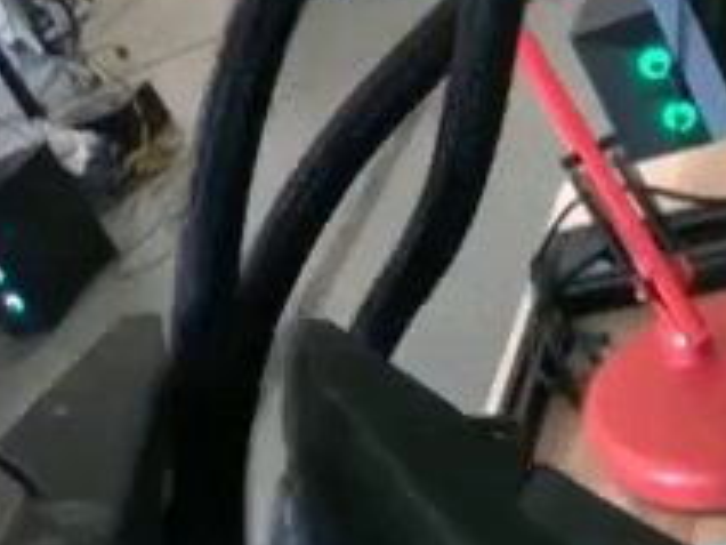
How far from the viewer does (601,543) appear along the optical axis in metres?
0.069

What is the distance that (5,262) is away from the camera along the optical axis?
3.666 meters

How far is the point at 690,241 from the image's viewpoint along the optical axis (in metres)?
0.781

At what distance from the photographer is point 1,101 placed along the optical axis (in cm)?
459.0

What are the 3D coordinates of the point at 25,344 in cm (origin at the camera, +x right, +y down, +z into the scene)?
(-116.9, 25.5, 374.4)

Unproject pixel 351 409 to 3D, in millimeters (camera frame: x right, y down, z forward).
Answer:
(-1, 10, 85)

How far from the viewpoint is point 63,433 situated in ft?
0.249

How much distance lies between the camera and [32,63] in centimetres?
489.2

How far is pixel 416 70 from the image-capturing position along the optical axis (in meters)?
0.112

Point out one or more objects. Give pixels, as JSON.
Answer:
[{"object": "cable", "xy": [234, 152]}]

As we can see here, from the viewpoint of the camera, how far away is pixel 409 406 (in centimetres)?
8.6

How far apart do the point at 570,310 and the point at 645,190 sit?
0.470ft

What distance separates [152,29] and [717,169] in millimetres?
4842

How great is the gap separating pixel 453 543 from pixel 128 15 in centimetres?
553.1
